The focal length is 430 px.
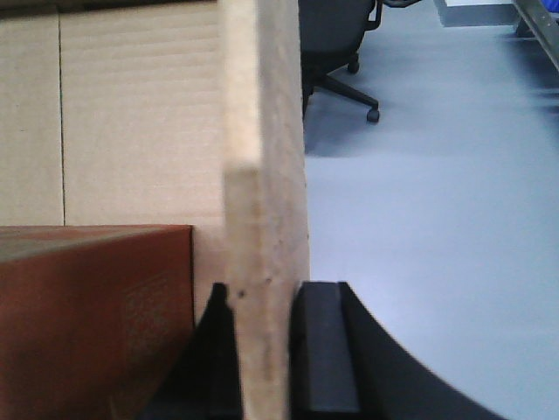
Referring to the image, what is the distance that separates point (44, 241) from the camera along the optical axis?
6.24 inches

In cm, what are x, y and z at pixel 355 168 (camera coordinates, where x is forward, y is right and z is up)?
(125.0, 22.2, 8.2)

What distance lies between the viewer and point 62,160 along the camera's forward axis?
28.2 cm

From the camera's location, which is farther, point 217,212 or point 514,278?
point 514,278

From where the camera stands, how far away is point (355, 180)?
1231 mm

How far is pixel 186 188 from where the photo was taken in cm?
26.7

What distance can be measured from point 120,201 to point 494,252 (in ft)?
3.920

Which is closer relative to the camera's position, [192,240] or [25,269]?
[25,269]

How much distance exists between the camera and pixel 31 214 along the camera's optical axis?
269mm

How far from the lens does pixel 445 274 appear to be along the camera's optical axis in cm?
115.1

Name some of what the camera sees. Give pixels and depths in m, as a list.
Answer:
- reddish printed box (96,314): 0.158 m

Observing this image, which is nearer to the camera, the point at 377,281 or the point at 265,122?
the point at 265,122

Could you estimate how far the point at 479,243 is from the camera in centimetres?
121.7

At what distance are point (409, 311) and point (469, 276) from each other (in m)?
0.203

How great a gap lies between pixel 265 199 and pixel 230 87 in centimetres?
2.0

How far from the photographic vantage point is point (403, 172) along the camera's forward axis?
114.9 cm

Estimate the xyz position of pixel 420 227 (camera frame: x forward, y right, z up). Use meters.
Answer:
(1.112, 0.365, -0.078)

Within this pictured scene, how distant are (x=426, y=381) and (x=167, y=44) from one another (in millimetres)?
254
